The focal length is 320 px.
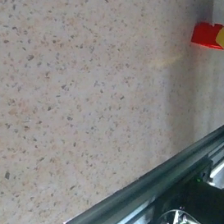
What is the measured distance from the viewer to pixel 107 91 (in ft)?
0.844

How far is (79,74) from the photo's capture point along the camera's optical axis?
22.1 centimetres

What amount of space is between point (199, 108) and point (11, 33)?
13.87 inches

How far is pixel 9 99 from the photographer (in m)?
0.175

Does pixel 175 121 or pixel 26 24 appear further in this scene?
pixel 175 121

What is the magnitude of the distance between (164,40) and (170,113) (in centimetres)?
9.7

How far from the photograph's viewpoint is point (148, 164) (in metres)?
0.371

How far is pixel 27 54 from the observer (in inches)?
6.96

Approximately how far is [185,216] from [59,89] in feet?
1.170

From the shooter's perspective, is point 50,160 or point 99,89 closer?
point 50,160

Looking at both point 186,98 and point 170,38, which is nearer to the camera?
point 170,38

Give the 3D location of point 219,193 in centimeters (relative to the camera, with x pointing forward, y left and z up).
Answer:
(46.9, -14.7, -11.1)

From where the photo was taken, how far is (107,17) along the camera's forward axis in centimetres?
22.9

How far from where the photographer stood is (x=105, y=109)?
26.2cm

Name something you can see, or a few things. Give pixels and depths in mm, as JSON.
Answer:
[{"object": "red brick", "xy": [206, 33], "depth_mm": 371}]

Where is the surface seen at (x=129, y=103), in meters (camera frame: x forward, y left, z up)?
(0.293, -0.016, 0.008)

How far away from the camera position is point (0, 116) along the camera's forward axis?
17.4 centimetres

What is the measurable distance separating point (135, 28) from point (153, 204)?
0.802ft
